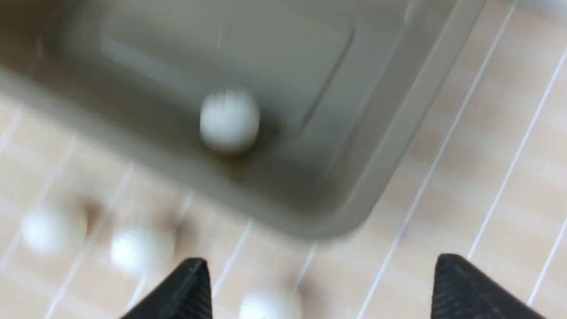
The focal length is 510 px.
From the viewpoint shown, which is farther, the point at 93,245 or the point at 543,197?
the point at 93,245

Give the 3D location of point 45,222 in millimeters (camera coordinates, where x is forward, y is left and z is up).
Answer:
(324, 148, -40)

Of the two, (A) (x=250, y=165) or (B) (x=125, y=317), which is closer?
(B) (x=125, y=317)

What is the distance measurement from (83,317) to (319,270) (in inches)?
6.46

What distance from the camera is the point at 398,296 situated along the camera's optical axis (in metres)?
0.337

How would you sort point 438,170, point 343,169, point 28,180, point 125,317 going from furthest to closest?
point 28,180, point 438,170, point 343,169, point 125,317

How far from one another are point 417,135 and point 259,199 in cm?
14.0

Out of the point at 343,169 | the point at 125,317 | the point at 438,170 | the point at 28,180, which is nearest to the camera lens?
the point at 125,317

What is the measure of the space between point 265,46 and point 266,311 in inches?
7.17

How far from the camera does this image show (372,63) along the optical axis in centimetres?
35.7

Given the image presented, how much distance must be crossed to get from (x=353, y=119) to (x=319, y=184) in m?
0.051

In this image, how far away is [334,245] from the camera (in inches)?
13.55

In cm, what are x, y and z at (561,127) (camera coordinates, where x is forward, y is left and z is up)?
(34.1, -19.0, 2.2)

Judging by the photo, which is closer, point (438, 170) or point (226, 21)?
point (438, 170)

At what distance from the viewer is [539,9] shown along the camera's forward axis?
0.354 meters

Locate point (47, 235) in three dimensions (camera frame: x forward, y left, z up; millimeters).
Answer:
(326, 148, -48)

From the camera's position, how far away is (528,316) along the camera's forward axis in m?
0.085

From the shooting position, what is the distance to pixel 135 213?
0.358 meters

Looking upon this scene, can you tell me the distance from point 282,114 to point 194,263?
25.5 centimetres

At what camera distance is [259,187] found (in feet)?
1.009

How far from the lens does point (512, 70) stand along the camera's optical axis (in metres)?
0.349

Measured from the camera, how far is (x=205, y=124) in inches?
13.12

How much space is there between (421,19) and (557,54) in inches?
3.87
